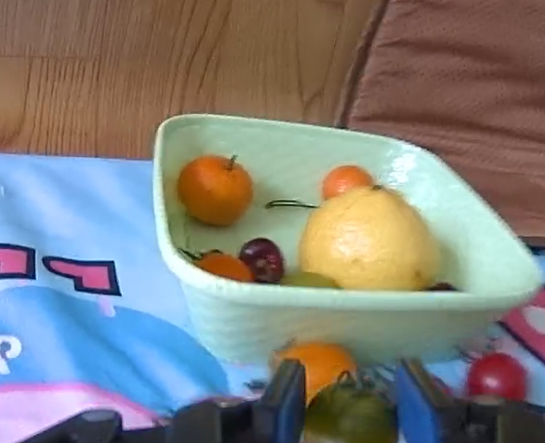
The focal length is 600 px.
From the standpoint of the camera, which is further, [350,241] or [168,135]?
[168,135]

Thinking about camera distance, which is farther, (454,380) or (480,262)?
(480,262)

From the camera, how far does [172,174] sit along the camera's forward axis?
12.34 inches

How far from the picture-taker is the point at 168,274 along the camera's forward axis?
0.953ft

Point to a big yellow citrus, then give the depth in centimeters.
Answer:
[368,236], 25.5 centimeters

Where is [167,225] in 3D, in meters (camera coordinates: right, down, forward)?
(-0.041, 0.001, 0.233)

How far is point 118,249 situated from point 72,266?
2.8 cm

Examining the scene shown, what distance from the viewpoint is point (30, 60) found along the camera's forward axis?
38.7 cm

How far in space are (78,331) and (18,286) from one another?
1.55 inches

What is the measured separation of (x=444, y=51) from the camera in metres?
0.455

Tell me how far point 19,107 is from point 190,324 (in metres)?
0.229

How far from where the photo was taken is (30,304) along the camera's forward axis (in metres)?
0.244

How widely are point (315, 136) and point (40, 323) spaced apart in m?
0.201

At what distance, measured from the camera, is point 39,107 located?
0.396 metres

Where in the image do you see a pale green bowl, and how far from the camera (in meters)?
(361, 325), 0.224 meters

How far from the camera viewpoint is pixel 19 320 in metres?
0.236

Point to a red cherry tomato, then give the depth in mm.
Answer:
[496,377], 234 mm

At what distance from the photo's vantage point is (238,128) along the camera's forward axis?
351 millimetres

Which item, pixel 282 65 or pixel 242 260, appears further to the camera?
pixel 282 65

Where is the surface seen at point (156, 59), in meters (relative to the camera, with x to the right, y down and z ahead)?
(-0.086, -0.116, 0.417)

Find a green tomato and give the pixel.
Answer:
(351, 429)

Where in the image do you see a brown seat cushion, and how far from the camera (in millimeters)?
(514,83), 492 millimeters
